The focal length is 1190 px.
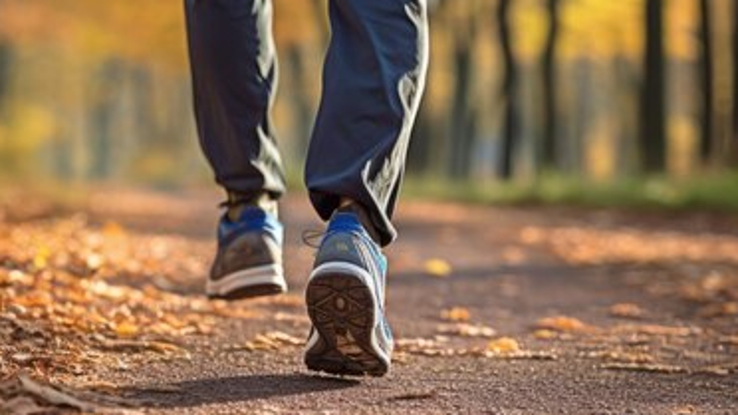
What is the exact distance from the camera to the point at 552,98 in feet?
64.5

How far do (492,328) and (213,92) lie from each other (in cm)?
144

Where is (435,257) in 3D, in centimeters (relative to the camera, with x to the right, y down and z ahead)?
(39, 29, 698)

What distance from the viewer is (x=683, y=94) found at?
1701 inches

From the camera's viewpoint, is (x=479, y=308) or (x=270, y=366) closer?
(x=270, y=366)

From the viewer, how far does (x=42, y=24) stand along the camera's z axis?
28265 mm

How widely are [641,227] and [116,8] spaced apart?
1718 centimetres

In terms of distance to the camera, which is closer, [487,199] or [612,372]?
[612,372]

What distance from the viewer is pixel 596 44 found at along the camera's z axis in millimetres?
25903

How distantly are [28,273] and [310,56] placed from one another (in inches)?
1337

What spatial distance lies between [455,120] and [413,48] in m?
22.4

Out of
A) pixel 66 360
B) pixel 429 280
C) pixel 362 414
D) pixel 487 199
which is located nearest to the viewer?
pixel 362 414

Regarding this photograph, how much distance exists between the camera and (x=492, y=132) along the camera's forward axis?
1929 inches

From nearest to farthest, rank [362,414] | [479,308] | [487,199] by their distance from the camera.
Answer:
[362,414], [479,308], [487,199]

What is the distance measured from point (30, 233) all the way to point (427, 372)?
347cm

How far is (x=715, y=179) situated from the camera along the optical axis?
13469 mm

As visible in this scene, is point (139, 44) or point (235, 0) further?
point (139, 44)

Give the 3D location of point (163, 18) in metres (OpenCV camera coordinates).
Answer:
(-4.37, -4.01, 25.21)

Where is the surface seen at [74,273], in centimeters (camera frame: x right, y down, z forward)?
(-115, 26, 460)

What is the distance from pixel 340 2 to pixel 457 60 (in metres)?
23.6

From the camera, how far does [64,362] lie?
2822 millimetres

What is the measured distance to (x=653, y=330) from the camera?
4.17 meters

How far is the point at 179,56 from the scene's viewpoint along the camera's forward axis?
2776cm
